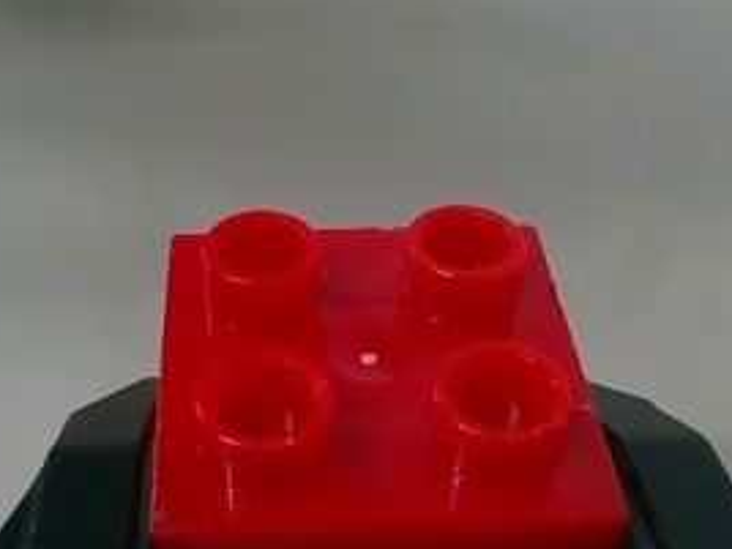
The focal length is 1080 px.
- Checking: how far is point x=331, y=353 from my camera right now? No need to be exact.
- 79 mm
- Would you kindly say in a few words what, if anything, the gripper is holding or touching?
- A red toy brick
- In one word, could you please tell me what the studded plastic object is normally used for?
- Building
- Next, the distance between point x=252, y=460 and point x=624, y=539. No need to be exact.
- 24 mm
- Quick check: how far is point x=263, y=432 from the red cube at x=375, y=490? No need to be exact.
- 9 mm
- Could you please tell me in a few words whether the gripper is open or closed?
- Partly open, around an object
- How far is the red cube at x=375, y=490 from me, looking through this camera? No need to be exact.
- 70 mm
